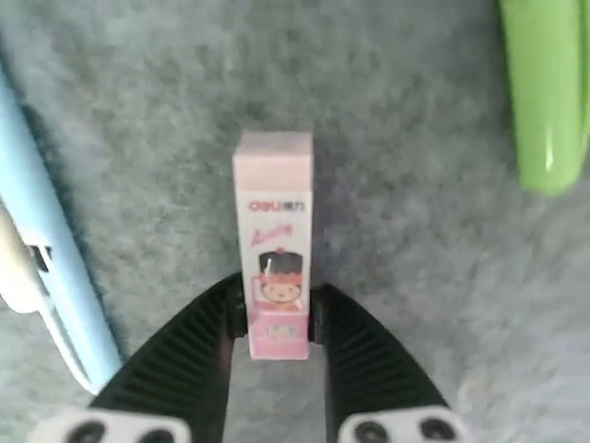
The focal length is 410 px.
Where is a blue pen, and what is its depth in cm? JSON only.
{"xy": [41, 232], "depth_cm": 10.4}
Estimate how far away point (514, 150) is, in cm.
9.7
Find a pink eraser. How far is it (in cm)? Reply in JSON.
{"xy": [274, 239], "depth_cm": 9.4}
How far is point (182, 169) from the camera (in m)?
0.103
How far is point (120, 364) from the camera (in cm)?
13.9
